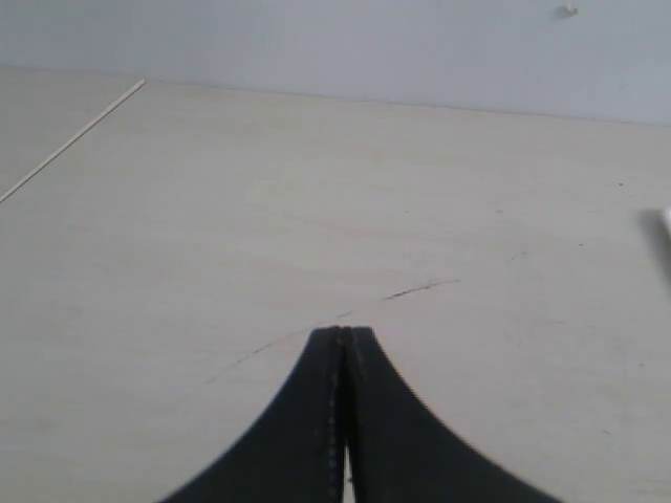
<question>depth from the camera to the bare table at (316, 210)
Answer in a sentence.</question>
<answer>From the viewpoint of this photo, the bare table at (316, 210) is 47.3 cm away.</answer>
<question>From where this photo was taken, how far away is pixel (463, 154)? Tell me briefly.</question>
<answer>From the lens, pixel (463, 154) is about 56.7 cm away.</answer>
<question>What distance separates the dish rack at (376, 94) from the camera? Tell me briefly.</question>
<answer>No dish rack in view, so I can't say.</answer>
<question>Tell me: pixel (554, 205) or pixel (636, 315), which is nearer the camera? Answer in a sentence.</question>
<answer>Between pixel (636, 315) and pixel (554, 205), the nearer to the camera turns out to be pixel (636, 315).</answer>
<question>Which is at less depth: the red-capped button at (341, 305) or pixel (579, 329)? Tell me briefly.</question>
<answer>I can't spot any red-capped button.</answer>
